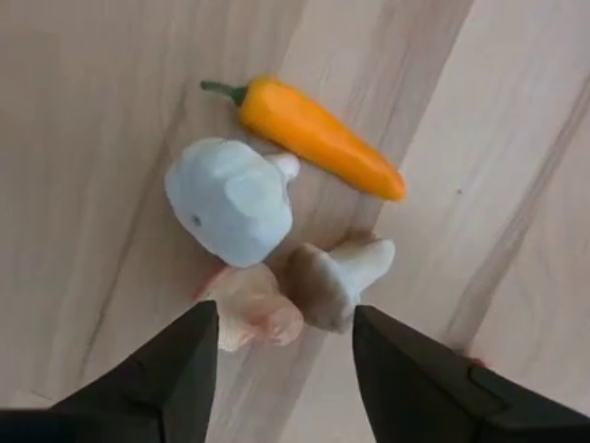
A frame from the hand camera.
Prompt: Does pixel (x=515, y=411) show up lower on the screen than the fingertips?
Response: Yes.

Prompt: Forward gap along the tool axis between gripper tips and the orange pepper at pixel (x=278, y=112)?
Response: Approx. 3.3 cm.

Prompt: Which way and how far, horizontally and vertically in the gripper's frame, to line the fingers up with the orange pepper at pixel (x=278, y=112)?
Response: 0.3 cm to the left, 4.7 cm up.

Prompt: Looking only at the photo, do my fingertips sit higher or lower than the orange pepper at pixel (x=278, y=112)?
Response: Lower.

